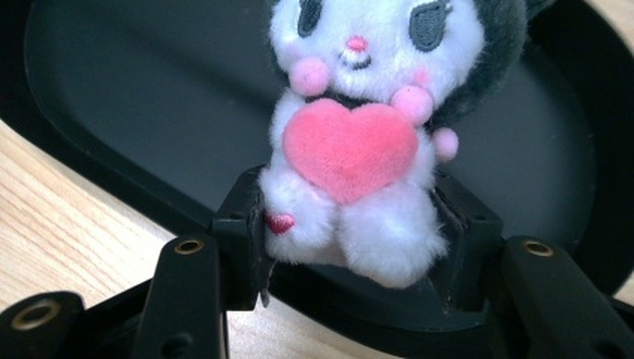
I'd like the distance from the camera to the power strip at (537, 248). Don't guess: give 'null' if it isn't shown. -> null
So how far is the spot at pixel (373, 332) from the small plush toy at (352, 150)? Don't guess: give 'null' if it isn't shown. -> 0.094 m.
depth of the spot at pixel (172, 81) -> 0.161 m.
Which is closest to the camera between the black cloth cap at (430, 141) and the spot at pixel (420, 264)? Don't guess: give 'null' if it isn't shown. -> null
